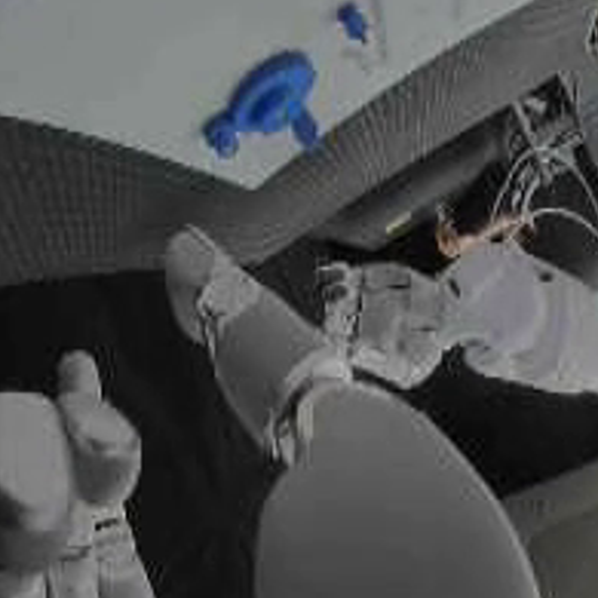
The spot at pixel <286, 19> — depth? Around 9.0 inches.
The spot at pixel <400, 90> — depth? Around 16.9 inches.
The spot at pixel <427, 53> — depth? Around 14.3 inches.
